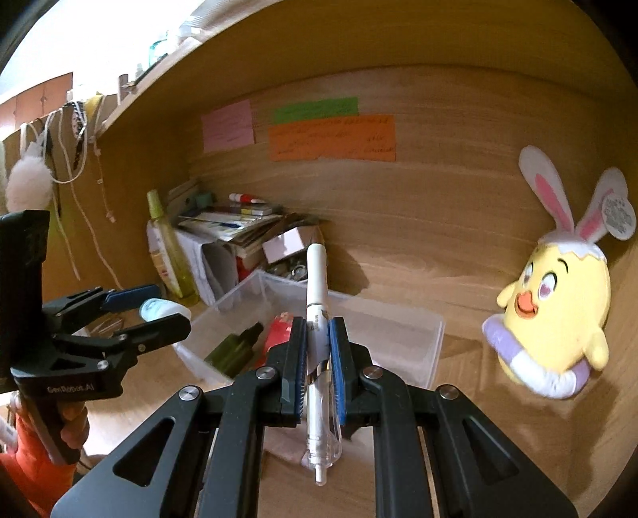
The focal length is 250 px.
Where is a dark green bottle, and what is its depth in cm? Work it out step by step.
Position in the image: (235, 351)
Edges: (226, 336), (252, 358)
Span in pixels = √((252 − 226)² + (358 − 336)²) = 34 px
True span ≈ 4.1 cm
Depth = focal length × true span ÷ span in pixels = 250 × 4.1 ÷ 34 = 30.1 cm
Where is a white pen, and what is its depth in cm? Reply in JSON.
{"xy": [317, 279], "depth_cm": 13.7}
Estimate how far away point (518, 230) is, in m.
0.243
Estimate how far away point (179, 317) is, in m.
0.139
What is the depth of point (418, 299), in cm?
37.4
